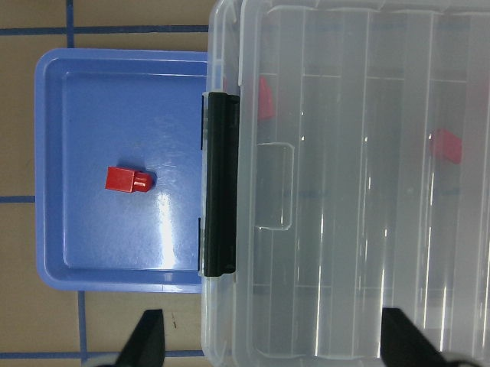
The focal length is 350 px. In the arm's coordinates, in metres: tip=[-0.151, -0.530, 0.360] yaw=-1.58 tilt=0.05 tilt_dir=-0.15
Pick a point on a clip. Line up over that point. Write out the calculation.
Clip: pixel (221, 183)
Spot straight below the gripper: (258, 231)
Offset right in the picture ≈ -0.035 m
Offset up in the picture ≈ 0.049 m
Picture right, in the arm's axes = (cos(yaw), sin(yaw)) = (cos(-1.58), sin(-1.58)) = (-0.009, -1.000)
Picture up, in the arm's axes = (-sin(yaw), cos(yaw)) = (1.000, -0.009)
Move = offset right × picture right + offset up × picture up = -0.035 × (-0.009, -1.000) + 0.049 × (1.000, -0.009) = (0.049, 0.035) m
New position = tip + move = (-0.151, -0.530) + (0.049, 0.035) = (-0.102, -0.495) m
Distance to move = √(0.049² + 0.035²) = 0.060 m
Already lined up (within 0.02 m)? 0.060 ≥ 0.02, so no
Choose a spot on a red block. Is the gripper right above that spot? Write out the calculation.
Red block: pixel (126, 180)
Spot straight below the gripper: (258, 231)
Offset right in the picture ≈ -0.175 m
Offset up in the picture ≈ 0.048 m
Picture right, in the arm's axes = (cos(yaw), sin(yaw)) = (cos(-1.58), sin(-1.58)) = (-0.009, -1.000)
Picture up, in the arm's axes = (-sin(yaw), cos(yaw)) = (1.000, -0.009)
Move = offset right × picture right + offset up × picture up = -0.175 × (-0.009, -1.000) + 0.048 × (1.000, -0.009) = (0.050, 0.175) m
New position = tip + move = (-0.151, -0.530) + (0.050, 0.175) = (-0.101, -0.355) m
Distance to move = √(0.050² + 0.175²) = 0.182 m
Lined up (within 0.02 m)? 0.182 ≥ 0.02, so no
